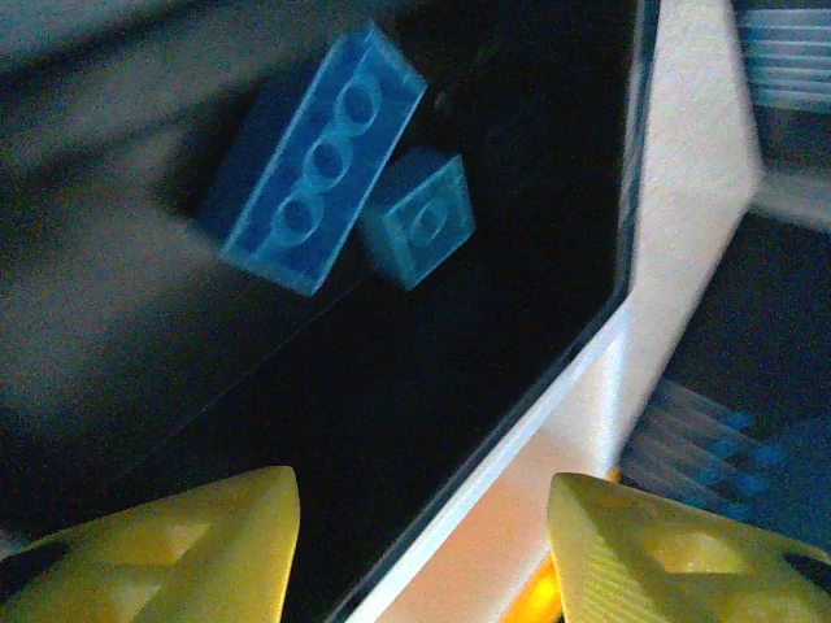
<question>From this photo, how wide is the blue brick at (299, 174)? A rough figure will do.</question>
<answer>3 centimetres</answer>
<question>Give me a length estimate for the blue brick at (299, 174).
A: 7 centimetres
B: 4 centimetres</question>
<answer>A</answer>
